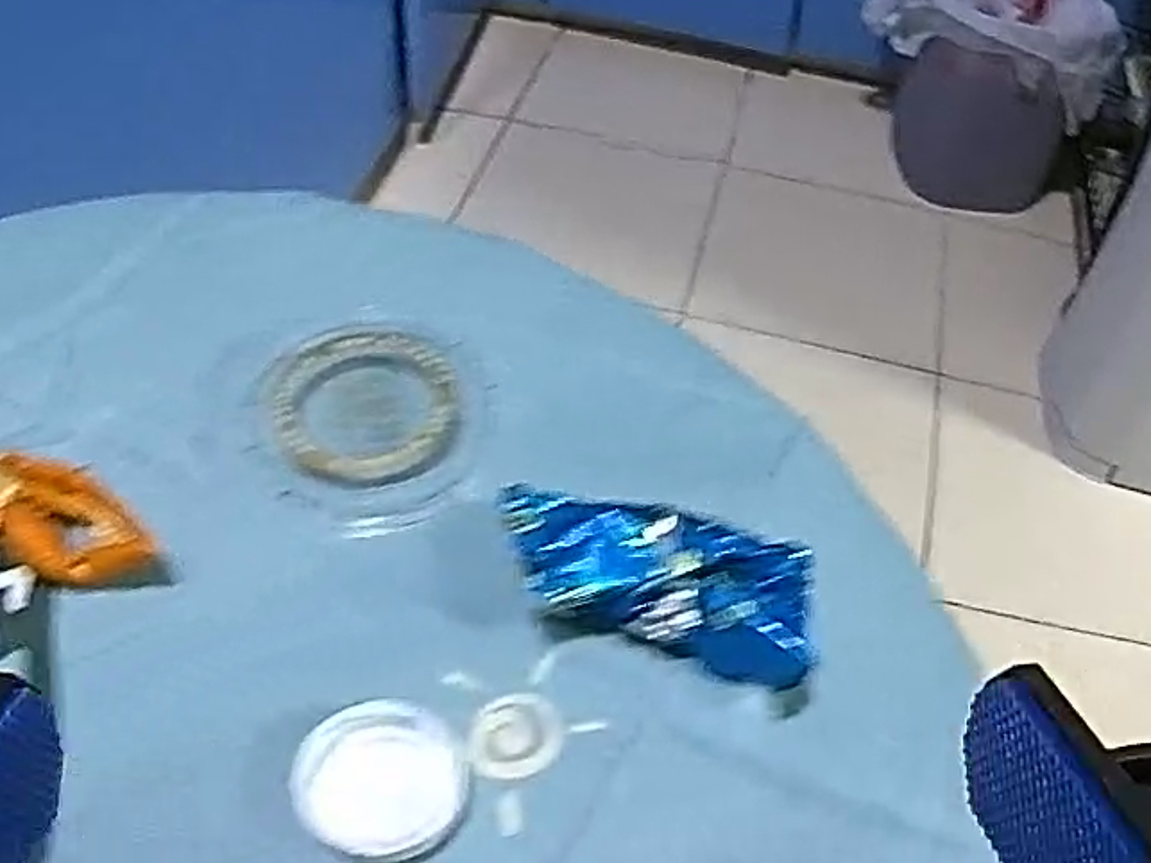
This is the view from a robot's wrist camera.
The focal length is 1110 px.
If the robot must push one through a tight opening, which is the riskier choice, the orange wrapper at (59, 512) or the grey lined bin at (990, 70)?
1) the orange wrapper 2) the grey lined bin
2) the grey lined bin
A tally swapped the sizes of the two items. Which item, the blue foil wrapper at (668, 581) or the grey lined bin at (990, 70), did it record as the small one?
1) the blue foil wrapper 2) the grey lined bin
2) the grey lined bin
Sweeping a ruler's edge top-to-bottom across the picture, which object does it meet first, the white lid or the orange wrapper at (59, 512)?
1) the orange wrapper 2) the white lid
1) the orange wrapper
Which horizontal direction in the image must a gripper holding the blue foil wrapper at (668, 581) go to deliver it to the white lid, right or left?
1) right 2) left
2) left
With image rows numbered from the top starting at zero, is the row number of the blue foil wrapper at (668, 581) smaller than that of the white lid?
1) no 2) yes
2) yes
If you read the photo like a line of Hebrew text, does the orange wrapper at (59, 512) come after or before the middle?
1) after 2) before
1) after
